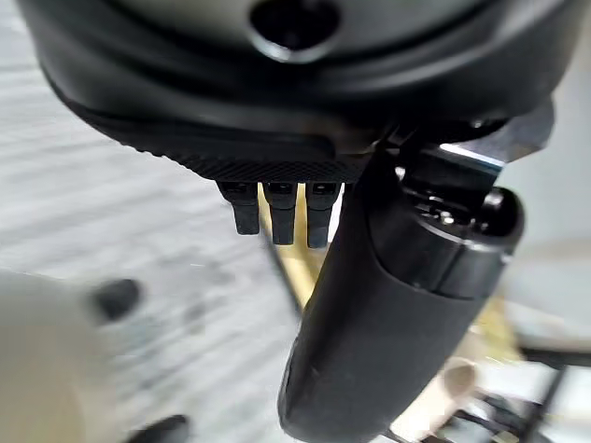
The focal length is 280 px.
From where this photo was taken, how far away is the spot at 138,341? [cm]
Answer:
Somewhere near 53.0 cm.
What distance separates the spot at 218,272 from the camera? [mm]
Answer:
Looks like 623 mm.
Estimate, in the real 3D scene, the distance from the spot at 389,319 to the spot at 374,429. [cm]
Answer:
Around 4.7 cm, point to point.
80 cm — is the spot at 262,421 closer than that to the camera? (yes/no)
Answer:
Yes.
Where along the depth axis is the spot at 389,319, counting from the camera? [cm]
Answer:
I'd say 6.0 cm.
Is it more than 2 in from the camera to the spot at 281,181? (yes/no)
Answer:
Yes.
